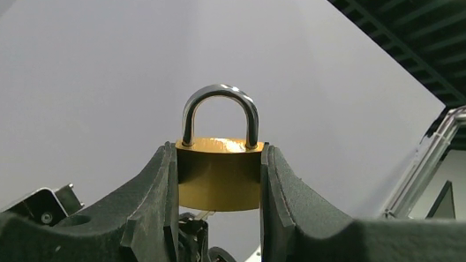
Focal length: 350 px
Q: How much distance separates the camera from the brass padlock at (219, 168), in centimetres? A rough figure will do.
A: Approximately 14 centimetres.
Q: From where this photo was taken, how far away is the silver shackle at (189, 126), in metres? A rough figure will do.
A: Roughly 0.15 metres.
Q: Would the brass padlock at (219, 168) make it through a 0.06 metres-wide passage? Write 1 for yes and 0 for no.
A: 1
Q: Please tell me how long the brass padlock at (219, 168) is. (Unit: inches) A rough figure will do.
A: It measures roughly 2 inches.
